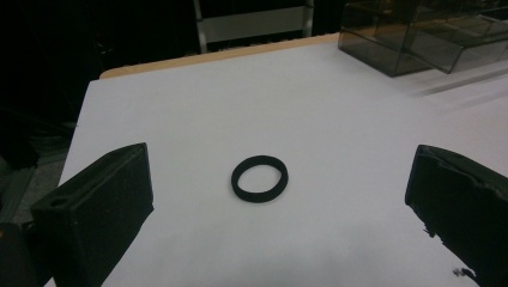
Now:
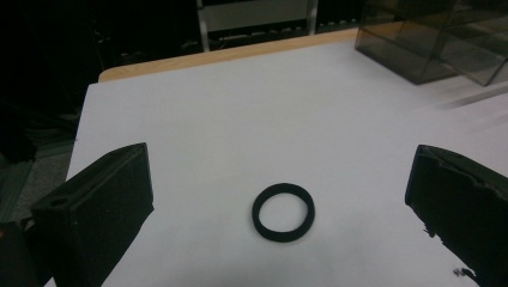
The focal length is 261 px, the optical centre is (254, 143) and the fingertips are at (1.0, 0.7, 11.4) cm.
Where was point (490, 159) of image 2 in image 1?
[452, 136]
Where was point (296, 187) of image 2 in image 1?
[272, 158]
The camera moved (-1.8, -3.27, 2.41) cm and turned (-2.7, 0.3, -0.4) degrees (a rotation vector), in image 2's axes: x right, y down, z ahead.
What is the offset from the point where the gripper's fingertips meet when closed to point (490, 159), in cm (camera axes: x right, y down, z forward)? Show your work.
Same point in image 1: (452, 136)
Lens distortion: small
With the camera's turn undone = (452, 136) rotated by (2.7, -0.3, 0.4) degrees = (450, 125)
Disparity in x = 450 - 490 = -40 px
Pixels from centre = 450 - 254 = 196 px
Depth = (focal length * move right - pixels from centre * move ahead) / disparity = (261 * (-1.8) - 196 * 2.41) / (-40) = (-469.8 - 472.36) / (-40) = -942.16 / (-40) = 23.6 cm
Right of the camera: about 21.6 cm
Down from the camera: about 1.5 cm
Offset = (right, down, depth) - fingertips = (21.6, 1.5, 23.6) - (1.0, 0.7, 11.4) = (20.6, 0.8, 12.2) cm
Between the fingers? no
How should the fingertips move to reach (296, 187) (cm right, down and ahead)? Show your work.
Same point in image 1: (272, 158)
Lens distortion: small
With the camera's turn undone = (272, 158) rotated by (2.7, -0.3, 0.4) degrees = (271, 146)
Disparity in y = 146 - 187 = -41 px
Pixels from centre = 146 - 143 = 3 px
Depth = (focal length * move down - pixels from centre * move ahead) / disparity = (261 * (-3.27) - 3 * 2.41) / (-41) = (-853.47 - 7.23) / (-41) = -860.7 / (-41) = 21.0 cm
Right of the camera = (x - centre x) * depth / focal length = (296 - 254) * 21.0 / 261 = 3.4 cm
Down from the camera = (y - centre y) * depth / focal length = (187 - 143) * 21.0 / 261 = 3.5 cm
Offset = (right, down, depth) - fingertips = (3.4, 3.5, 21.0) - (1.0, 0.7, 11.4) = (2.4, 2.8, 9.6) cm
Between the fingers? no
